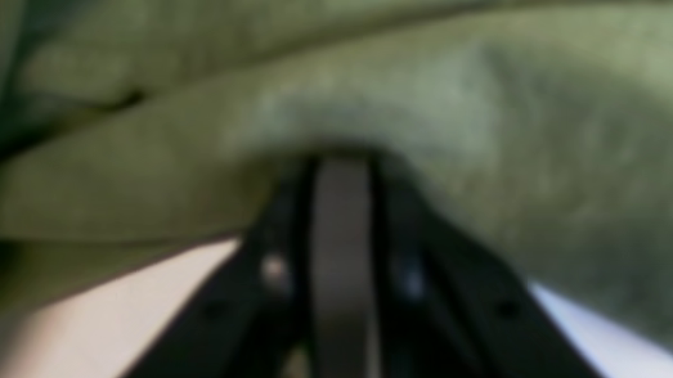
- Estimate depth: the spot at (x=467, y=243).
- It's roughly 0.096 metres from the lens.
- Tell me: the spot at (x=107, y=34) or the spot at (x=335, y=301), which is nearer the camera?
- It's the spot at (x=335, y=301).
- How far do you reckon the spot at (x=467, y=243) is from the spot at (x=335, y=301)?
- ~0.020 metres
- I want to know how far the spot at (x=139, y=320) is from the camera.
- It's 0.134 metres away.
